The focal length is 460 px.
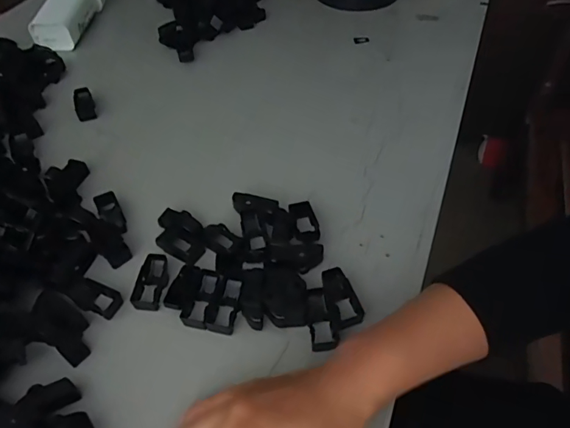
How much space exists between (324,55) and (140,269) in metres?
0.438

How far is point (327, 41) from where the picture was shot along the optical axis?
724mm

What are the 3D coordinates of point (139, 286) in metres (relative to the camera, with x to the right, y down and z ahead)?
(-0.132, 0.066, 0.419)

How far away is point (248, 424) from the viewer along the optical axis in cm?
27.1

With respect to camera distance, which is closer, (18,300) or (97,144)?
(18,300)

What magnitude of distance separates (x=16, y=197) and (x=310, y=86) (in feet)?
1.282

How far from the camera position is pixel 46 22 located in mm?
698

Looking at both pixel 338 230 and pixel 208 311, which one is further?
pixel 338 230

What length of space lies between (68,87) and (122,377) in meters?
0.449

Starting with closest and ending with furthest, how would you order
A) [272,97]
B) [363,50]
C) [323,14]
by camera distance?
[272,97] < [363,50] < [323,14]

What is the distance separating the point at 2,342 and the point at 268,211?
248 millimetres

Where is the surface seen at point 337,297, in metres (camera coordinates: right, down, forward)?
(0.046, 0.074, 0.408)

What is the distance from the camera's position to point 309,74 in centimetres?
65.9

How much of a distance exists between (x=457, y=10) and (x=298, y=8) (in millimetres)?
270

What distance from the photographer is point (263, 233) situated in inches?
18.06

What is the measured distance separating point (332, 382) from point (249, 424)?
0.186 ft

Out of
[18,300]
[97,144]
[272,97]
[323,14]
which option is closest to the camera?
[18,300]

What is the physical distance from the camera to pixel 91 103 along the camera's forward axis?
614 millimetres

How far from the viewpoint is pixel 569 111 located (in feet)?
3.169

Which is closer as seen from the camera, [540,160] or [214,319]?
[214,319]

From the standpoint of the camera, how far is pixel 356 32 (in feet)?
2.403

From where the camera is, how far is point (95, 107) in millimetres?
612

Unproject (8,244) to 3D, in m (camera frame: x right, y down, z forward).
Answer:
(-0.248, 0.027, 0.415)
